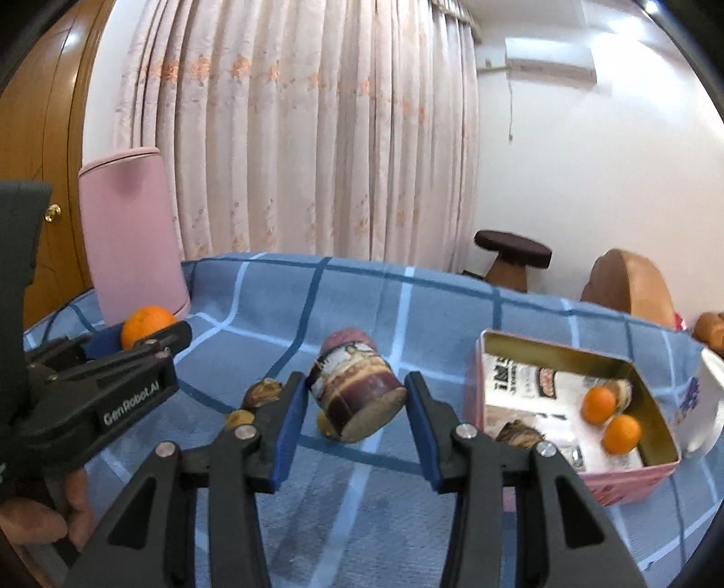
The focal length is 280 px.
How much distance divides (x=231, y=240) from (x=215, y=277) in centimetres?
70.1

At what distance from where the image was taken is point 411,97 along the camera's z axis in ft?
4.18

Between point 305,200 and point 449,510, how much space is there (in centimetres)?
119.5

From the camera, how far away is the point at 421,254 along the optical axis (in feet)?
6.35

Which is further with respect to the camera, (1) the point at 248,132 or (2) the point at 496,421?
(1) the point at 248,132

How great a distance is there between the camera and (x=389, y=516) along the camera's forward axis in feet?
0.43

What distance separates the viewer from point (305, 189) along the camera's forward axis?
3.623 ft

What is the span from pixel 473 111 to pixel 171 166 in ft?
7.39

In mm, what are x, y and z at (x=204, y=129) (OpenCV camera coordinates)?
(-504, -611, 691)

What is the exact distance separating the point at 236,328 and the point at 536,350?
0.33 metres

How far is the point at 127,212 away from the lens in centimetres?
21.6

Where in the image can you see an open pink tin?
[634,475]

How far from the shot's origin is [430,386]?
237mm

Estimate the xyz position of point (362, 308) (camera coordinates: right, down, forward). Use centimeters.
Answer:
(0.9, -0.1, 30.3)

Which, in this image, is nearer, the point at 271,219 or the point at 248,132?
the point at 248,132

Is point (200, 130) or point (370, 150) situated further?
point (370, 150)

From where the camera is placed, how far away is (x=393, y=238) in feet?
5.33

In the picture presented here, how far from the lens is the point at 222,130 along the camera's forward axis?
2.494 feet
